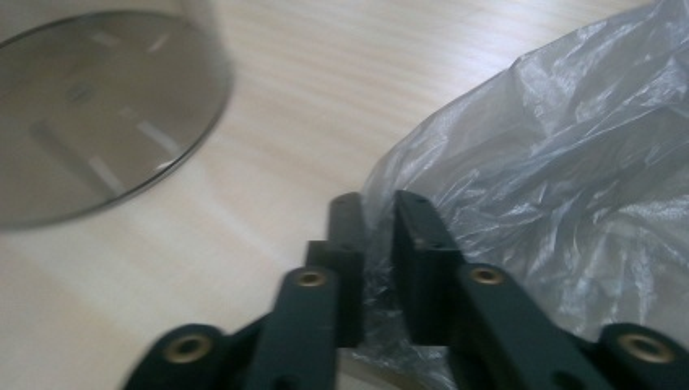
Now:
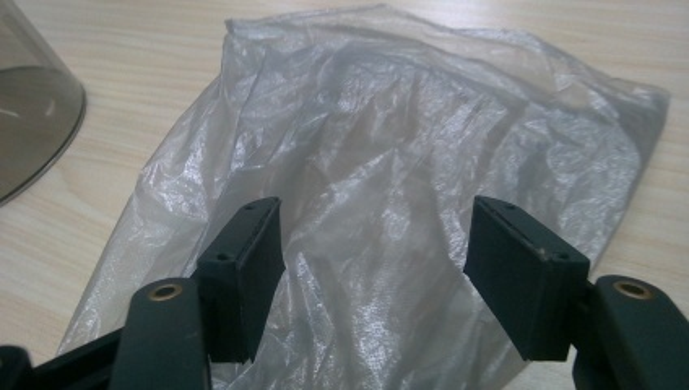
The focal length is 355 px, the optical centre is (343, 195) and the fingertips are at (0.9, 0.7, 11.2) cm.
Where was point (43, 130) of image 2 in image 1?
[187, 102]
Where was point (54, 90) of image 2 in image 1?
[195, 46]
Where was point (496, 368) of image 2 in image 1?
out of view
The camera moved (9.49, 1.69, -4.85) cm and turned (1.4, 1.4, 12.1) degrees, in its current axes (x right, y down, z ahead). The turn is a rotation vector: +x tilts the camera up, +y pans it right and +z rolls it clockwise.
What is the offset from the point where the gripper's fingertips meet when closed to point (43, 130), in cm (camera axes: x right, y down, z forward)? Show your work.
Same point in image 1: (187, 102)
Lens distortion: small
Without the rotation = (187, 102) rotated by (-1.4, -1.4, -12.1) degrees = (162, 146)
Parallax in x = 162 - 43 = 119 px
Pixels from centre = 162 - 343 = -181 px
Depth = (focal length * move right - pixels from centre * move ahead) / parallax = (355 * 9.49 - (-181) * (-4.85)) / 119 = (3368.95 - 877.85) / 119 = 2491.1 / 119 = 20.9 cm
Right of the camera ≈ -17.9 cm
Down from the camera ≈ -3.8 cm
Offset = (right, down, depth) - fingertips = (-17.9, -3.8, 20.9) - (0.9, 0.7, 11.2) = (-18.8, -4.5, 9.7) cm
Between the fingers? no
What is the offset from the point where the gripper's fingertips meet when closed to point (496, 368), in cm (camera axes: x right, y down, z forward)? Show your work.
Same point in image 1: out of view, so can't triangulate
Depth ≈ 12.1 cm
Right of the camera = (x - centre x) * depth / focal length = (496 - 343) * 12.1 / 355 = 5.2 cm
Down from the camera = (y - centre y) * depth / focal length = (368 - 195) * 12.1 / 355 = 5.9 cm
Offset = (right, down, depth) - fingertips = (5.2, 5.9, 12.1) - (0.9, 0.7, 11.2) = (4.3, 5.2, 0.9) cm
Between the fingers? no
